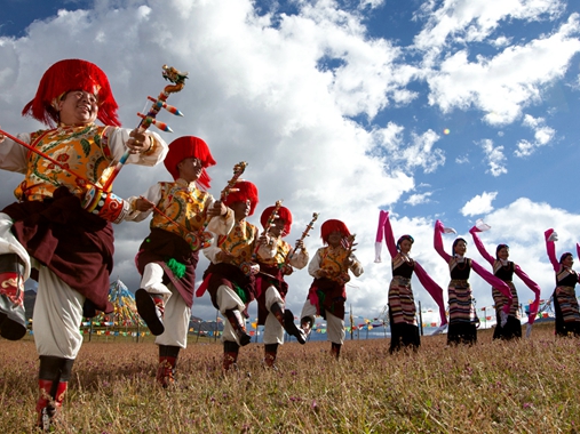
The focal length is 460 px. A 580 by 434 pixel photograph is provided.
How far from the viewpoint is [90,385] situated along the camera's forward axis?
443 centimetres

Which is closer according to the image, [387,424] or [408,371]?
[387,424]

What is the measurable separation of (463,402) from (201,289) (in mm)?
3881

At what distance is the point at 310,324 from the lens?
21.3 ft

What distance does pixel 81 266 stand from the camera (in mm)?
2932

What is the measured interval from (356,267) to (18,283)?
196 inches

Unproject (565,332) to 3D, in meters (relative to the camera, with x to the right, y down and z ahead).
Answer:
(5.45, 2.30, 9.01)

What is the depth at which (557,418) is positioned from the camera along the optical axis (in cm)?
203

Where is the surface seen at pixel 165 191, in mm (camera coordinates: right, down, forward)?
(-1165, -240, 4364)

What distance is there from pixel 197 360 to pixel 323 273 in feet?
7.75

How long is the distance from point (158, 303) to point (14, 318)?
1.30 meters

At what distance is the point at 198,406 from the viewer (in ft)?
9.78

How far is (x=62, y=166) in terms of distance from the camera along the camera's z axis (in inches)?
116

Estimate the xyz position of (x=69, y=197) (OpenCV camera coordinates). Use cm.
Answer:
(-137, -12, 292)

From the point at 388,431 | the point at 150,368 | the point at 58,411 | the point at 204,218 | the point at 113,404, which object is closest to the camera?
the point at 388,431

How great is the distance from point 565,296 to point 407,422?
856 cm

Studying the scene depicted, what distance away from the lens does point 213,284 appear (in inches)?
208

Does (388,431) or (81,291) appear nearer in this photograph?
(388,431)

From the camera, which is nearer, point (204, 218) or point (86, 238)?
point (86, 238)

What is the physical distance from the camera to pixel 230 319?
5.08 metres

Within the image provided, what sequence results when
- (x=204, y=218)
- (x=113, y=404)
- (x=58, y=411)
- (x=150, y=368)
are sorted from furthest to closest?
1. (x=150, y=368)
2. (x=204, y=218)
3. (x=113, y=404)
4. (x=58, y=411)

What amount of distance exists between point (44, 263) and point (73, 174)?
1.87ft

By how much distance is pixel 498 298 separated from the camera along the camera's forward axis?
8997 mm
